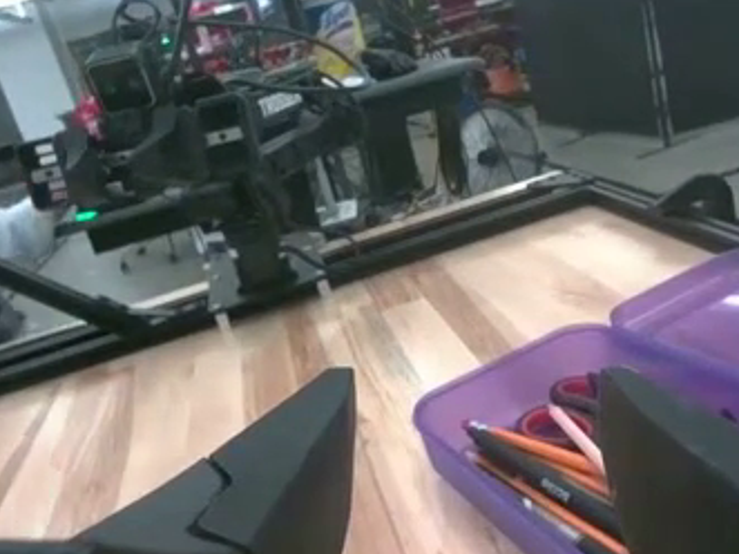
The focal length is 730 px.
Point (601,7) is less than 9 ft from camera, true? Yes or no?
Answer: no
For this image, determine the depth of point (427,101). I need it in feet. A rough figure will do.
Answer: 4 ft
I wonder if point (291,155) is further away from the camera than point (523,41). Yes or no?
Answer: no
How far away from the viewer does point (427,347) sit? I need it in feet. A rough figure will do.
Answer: 2 ft
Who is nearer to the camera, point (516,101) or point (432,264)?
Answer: point (432,264)
